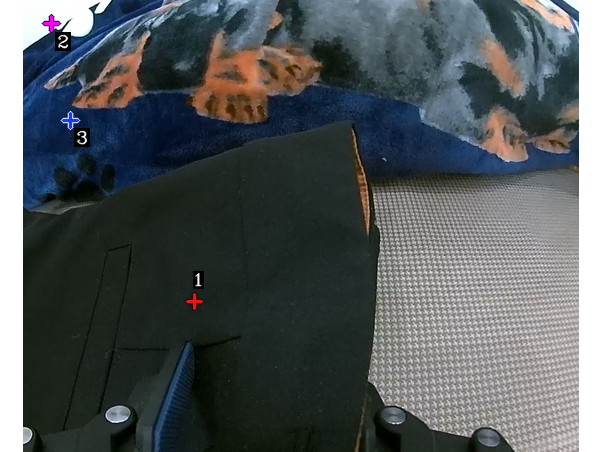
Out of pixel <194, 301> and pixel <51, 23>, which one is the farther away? pixel <51, 23>
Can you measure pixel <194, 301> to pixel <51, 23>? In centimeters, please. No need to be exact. 44 centimeters
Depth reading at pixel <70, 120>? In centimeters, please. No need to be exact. 21 centimeters
